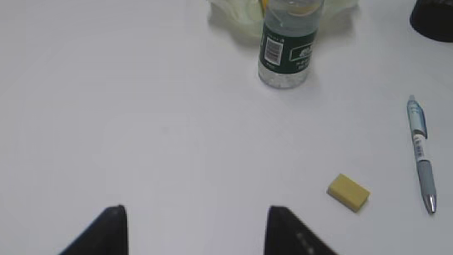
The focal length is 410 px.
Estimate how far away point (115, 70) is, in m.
0.528
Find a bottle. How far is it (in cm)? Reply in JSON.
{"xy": [294, 7], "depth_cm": 41.2}
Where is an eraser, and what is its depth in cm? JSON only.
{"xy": [344, 190], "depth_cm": 38.5}
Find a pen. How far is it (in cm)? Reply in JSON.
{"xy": [416, 117], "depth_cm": 44.0}
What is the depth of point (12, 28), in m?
0.599
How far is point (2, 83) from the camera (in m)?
0.522
